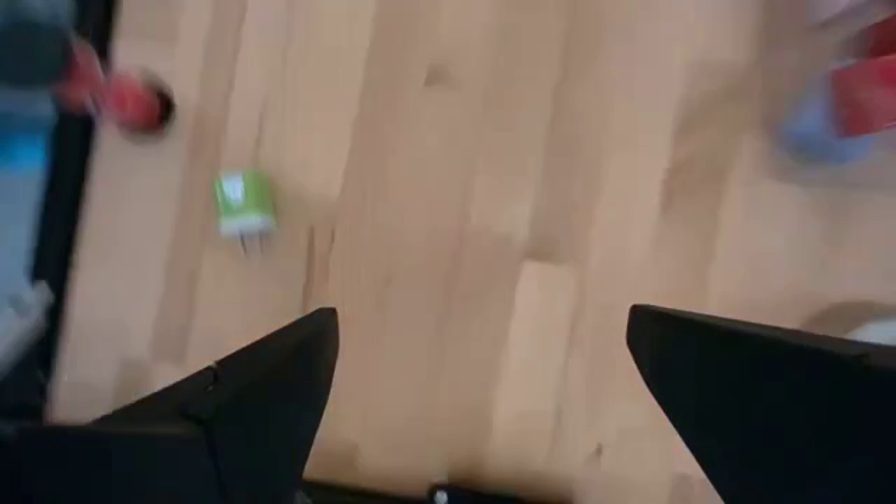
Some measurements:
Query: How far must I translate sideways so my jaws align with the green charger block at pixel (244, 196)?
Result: Probably 14.7cm left.
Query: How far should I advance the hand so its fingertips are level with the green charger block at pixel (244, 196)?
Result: 20.3cm along the approach axis.
